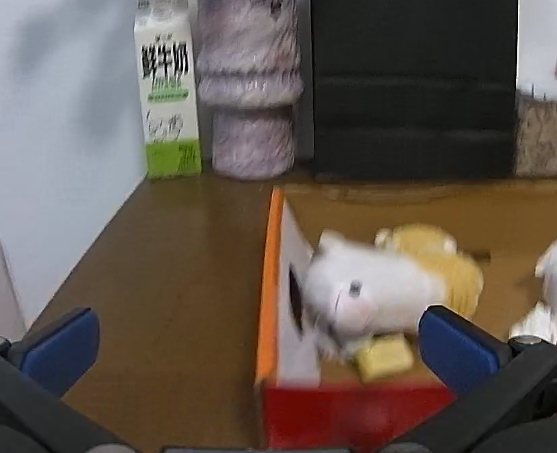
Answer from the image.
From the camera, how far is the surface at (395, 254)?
Around 12.8in
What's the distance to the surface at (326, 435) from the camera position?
Around 8.7in
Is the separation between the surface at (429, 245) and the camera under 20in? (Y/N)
Y
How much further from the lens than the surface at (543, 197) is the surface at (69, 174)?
Around 14.8in
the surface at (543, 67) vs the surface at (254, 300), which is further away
The surface at (543, 67)
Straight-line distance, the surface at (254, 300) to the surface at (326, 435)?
Around 7.2in
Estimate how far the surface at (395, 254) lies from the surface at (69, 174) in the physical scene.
Around 24.8in
